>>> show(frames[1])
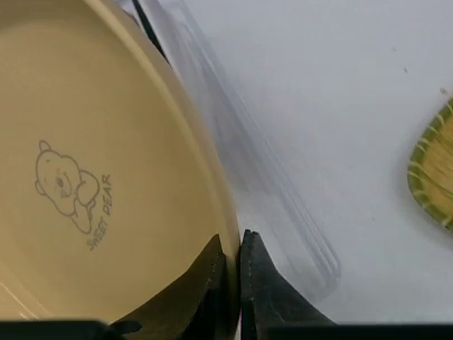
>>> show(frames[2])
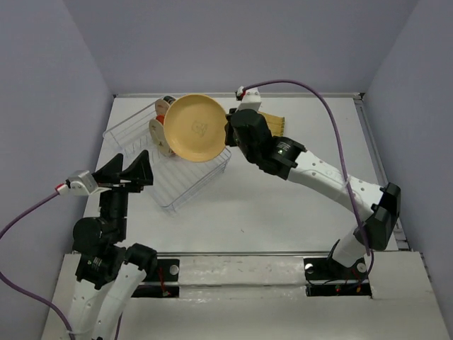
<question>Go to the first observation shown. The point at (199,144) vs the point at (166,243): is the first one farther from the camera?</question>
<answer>No</answer>
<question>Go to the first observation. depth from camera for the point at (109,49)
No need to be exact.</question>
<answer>15 centimeters</answer>
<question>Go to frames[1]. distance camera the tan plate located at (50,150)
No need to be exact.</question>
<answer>19 centimeters</answer>
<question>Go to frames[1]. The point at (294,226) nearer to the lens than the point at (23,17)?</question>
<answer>No</answer>
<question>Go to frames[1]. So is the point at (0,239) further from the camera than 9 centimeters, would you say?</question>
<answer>Yes</answer>
